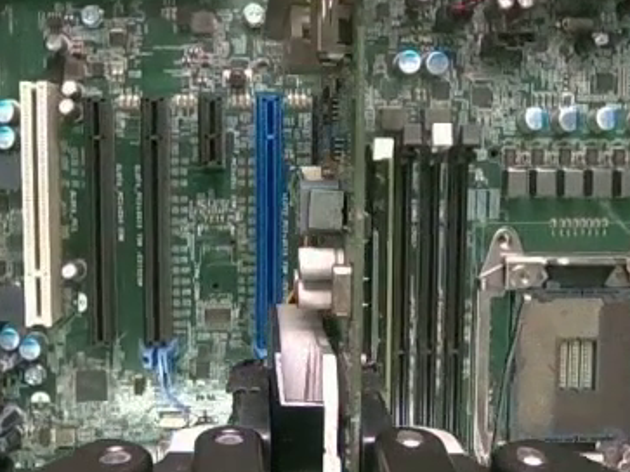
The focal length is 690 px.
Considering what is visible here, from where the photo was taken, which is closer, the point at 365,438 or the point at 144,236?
the point at 365,438

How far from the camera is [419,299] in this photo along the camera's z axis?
259mm

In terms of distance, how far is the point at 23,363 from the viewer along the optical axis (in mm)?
249

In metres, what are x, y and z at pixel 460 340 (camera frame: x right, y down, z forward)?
(0.054, 0.039, 0.262)

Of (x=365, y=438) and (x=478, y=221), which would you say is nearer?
(x=365, y=438)

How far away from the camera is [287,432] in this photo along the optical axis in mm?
122

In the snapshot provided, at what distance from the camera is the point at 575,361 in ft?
0.877

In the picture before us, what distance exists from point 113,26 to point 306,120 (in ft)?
0.253

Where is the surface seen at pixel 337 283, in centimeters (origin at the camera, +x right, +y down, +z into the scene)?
(0.4, 0.9, 13.4)

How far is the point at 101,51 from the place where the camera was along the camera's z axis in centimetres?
23.7

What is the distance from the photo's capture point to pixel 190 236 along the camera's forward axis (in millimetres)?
249

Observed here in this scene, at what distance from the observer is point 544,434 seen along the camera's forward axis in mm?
269

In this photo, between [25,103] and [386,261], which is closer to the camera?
[25,103]

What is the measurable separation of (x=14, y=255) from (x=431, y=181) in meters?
0.154

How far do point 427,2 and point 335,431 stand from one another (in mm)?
166

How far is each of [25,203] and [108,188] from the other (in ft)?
0.096

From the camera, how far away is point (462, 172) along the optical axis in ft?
0.816

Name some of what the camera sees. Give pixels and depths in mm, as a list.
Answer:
- graphics card (304,403): 123 mm
- motherboard (181,214): 248 mm
